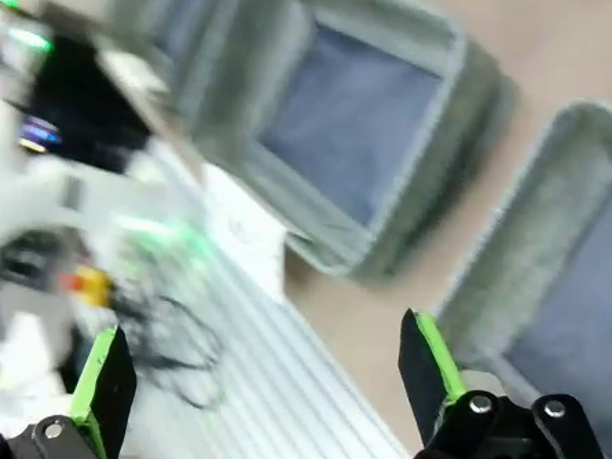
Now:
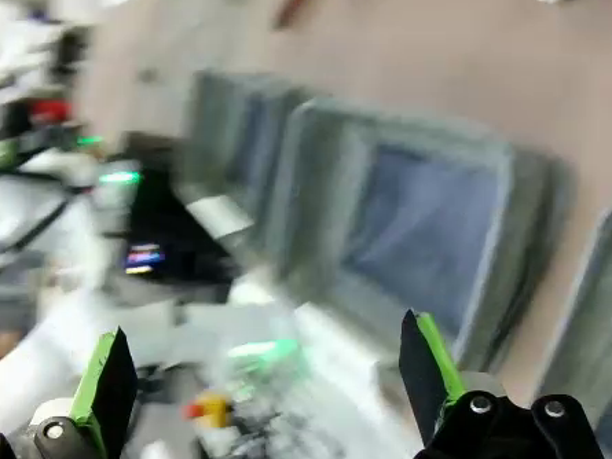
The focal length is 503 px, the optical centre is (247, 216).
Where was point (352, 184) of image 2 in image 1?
[284, 60]
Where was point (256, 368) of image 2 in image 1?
[145, 247]
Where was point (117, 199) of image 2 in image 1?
[24, 62]
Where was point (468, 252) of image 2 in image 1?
[395, 144]
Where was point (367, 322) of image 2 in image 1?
[277, 199]
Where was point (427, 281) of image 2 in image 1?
[346, 167]
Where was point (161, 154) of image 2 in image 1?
[76, 26]
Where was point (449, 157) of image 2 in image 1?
[392, 49]
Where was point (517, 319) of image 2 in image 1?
[438, 218]
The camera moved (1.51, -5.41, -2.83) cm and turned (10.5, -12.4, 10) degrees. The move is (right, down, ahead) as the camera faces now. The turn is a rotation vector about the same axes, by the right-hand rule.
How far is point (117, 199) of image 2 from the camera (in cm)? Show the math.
In image 1: (24, 62)
Lens distortion: too large to triangulate
Depth by eye ≈ 189.8 cm
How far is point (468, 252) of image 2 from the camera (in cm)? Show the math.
In image 1: (395, 144)
Lens distortion: too large to triangulate
Depth by eye ≈ 45.6 cm
